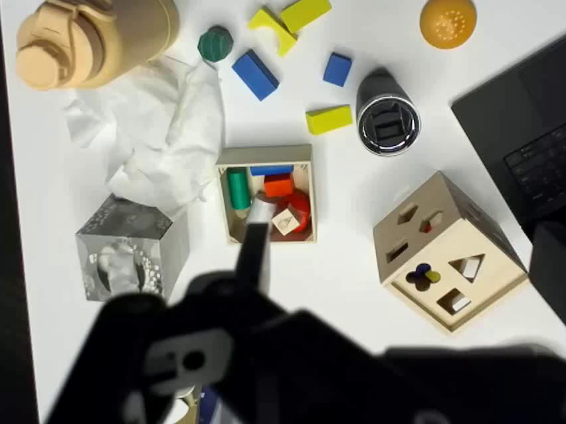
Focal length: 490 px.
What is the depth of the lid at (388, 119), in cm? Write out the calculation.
True size ≈ 7.2 cm
Edges: (388, 93), (388, 155)
Size in pixels = 155 - 93 = 62 px
Depth = focal length × true size / size in pixels = 490 × 7.2 / 62 = 56.9 cm
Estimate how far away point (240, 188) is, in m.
0.72
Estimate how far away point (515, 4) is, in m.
0.62
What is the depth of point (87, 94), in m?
0.68
